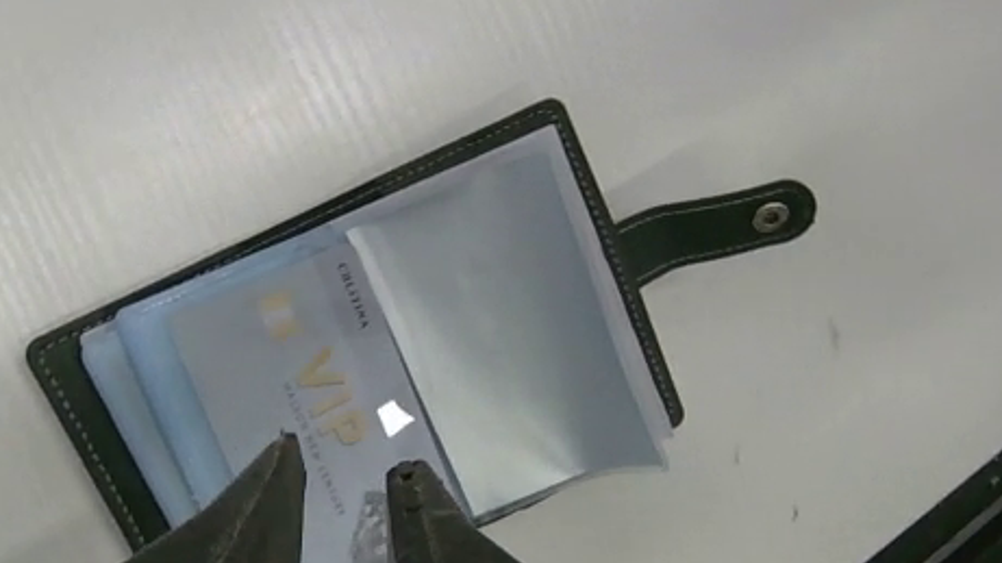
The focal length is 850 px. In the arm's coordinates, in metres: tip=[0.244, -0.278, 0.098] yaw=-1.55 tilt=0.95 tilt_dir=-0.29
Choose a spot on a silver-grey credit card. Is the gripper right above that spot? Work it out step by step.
Silver-grey credit card: pixel (290, 353)
Spot straight below the gripper: (233, 447)
Gap right in the image ≈ 0.014 m
Gap up in the image ≈ 0.025 m
Image right, in the arm's axes = (cos(yaw), sin(yaw)) = (cos(-1.55), sin(-1.55)) = (0.021, -1.000)
Image up, in the arm's axes = (-sin(yaw), cos(yaw)) = (1.000, 0.021)
Move = gap right · image right + gap up · image up = 0.014 · (0.021, -1.000) + 0.025 · (1.000, 0.021) = (0.025, -0.013) m
Target = tip + move = (0.244, -0.278) + (0.025, -0.013) = (0.269, -0.291) m
Length of the move = √(0.025² + (-0.013)²) = 0.028 m
Lined up (within 0.02 m)? 0.028 ≥ 0.02, so no
